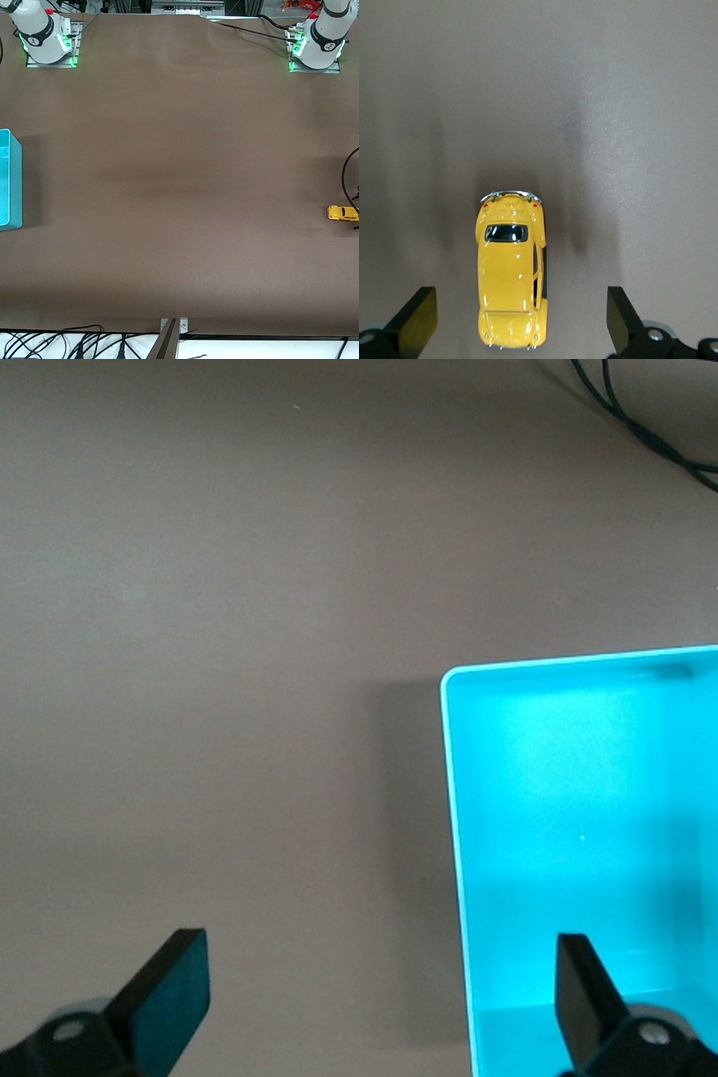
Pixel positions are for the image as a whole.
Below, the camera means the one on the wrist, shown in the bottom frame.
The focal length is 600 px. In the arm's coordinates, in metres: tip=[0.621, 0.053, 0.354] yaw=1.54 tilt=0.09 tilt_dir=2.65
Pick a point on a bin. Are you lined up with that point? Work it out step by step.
Bin: pixel (607, 660)
Going straight down, the gripper lands at: (395, 783)
Offset right in the image ~ 0.157 m
Offset up in the image ~ 0.099 m
Image right, in the arm's axes = (cos(yaw), sin(yaw)) = (cos(1.54), sin(1.54)) = (0.031, 1.000)
Image up, in the arm's axes = (-sin(yaw), cos(yaw)) = (-1.000, 0.031)
Move = offset right * image right + offset up * image up = 0.157 * (0.031, 1.000) + 0.099 * (-1.000, 0.031) = (-0.094, 0.160) m
New position = tip + move = (0.621, 0.053) + (-0.094, 0.160) = (0.527, 0.213) m
Length of the move = sqrt((-0.094)**2 + 0.160**2) = 0.186 m
Lined up (within 0.02 m)? 0.186 >= 0.02, so no
